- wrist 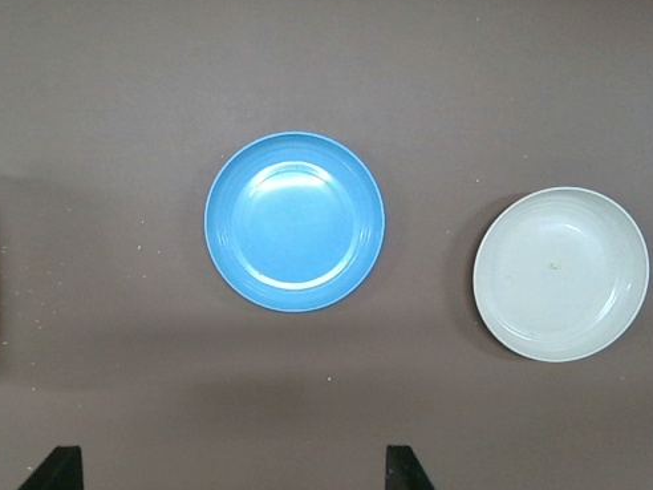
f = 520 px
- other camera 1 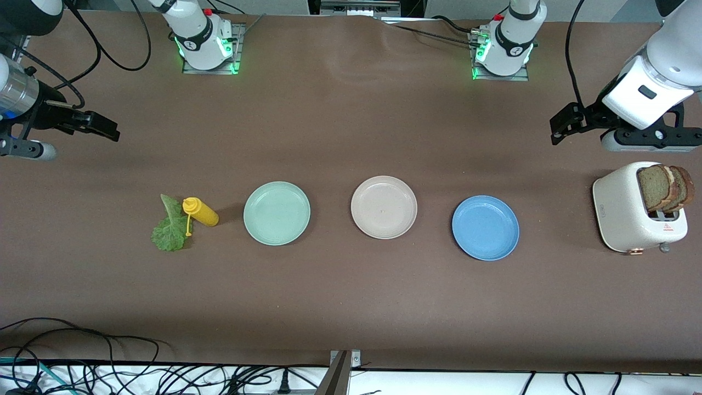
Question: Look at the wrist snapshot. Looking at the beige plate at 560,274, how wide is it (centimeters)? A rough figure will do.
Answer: 20 cm

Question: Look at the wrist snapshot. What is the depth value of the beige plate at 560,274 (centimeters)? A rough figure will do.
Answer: 59 cm

